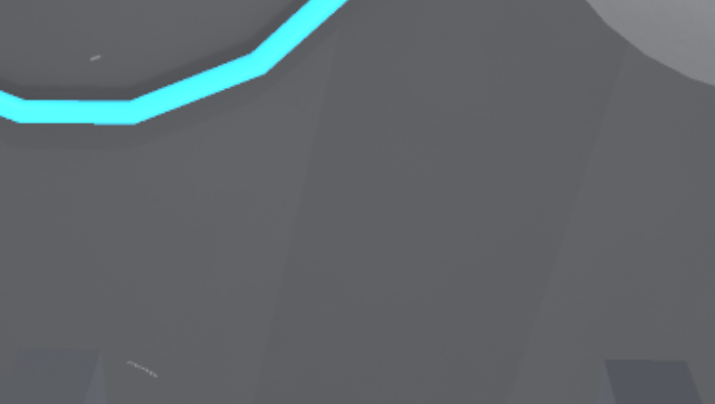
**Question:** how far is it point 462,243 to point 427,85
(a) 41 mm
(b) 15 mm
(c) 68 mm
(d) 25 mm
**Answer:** a

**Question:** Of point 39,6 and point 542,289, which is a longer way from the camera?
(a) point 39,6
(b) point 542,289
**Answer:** b

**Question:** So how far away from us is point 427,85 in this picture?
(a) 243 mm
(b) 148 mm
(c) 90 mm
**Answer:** a

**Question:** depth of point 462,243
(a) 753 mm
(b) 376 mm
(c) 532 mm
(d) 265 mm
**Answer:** d

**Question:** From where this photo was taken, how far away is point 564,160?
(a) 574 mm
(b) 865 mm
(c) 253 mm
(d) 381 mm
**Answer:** c

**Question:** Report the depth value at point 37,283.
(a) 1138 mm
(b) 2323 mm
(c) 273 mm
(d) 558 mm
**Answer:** c

